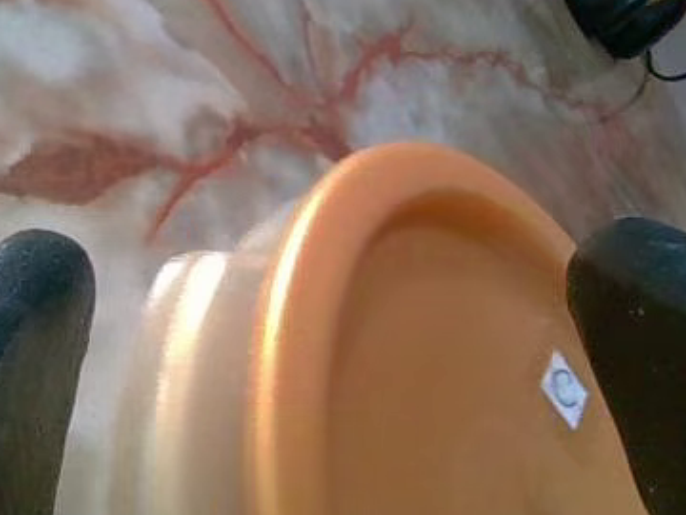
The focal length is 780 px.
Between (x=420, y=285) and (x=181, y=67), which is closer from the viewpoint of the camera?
(x=420, y=285)

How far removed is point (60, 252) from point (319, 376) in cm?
3.6

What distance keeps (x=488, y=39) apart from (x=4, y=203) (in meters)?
0.289

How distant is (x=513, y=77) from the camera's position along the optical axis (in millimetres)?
372

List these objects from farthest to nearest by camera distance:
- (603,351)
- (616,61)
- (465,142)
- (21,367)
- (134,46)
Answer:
(616,61) → (465,142) → (134,46) → (603,351) → (21,367)

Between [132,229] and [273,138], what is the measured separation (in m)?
0.061

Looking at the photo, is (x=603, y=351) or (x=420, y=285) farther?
(x=420, y=285)

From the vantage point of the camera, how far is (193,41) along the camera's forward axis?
7.38 inches

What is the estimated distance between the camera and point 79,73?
15.2cm

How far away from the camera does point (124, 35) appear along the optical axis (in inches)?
6.59

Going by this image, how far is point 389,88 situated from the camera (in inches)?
10.35

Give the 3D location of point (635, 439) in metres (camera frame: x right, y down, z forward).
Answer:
(0.033, 0.020, 0.089)

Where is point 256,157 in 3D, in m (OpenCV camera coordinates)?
(-0.021, -0.025, 0.188)

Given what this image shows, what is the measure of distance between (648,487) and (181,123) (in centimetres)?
12.2

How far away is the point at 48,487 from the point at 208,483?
2.1 cm

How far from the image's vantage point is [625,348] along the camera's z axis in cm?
9.0

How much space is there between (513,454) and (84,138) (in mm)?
97

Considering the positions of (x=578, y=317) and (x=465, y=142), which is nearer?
(x=578, y=317)

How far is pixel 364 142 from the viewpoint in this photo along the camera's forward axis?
0.234 meters

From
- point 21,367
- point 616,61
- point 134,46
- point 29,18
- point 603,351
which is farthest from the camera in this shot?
point 616,61

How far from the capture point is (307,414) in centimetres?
8.4

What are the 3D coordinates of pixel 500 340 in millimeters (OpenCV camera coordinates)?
(27, 14, 137)

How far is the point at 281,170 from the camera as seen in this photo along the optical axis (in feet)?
0.636
